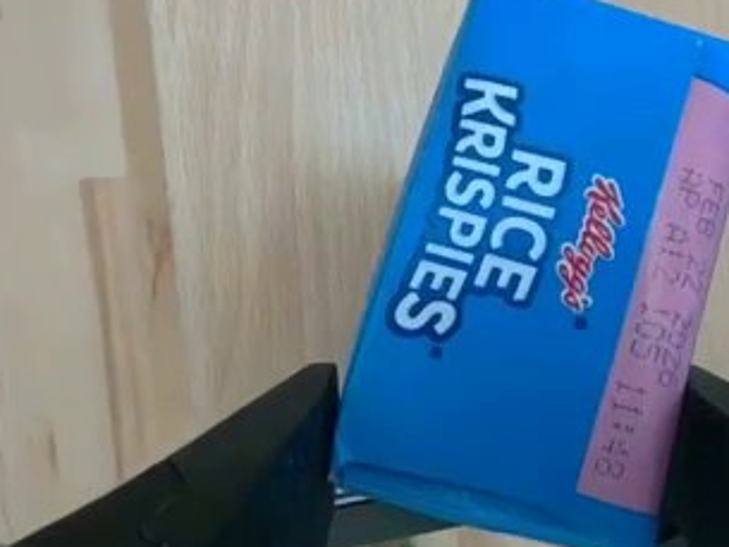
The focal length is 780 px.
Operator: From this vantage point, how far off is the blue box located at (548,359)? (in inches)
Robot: ~3.7 in
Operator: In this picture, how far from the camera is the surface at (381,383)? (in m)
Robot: ~0.094 m
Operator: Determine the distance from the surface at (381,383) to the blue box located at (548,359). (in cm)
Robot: ~2.0 cm
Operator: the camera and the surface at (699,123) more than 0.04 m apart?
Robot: yes
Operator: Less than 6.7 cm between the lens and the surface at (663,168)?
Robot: no
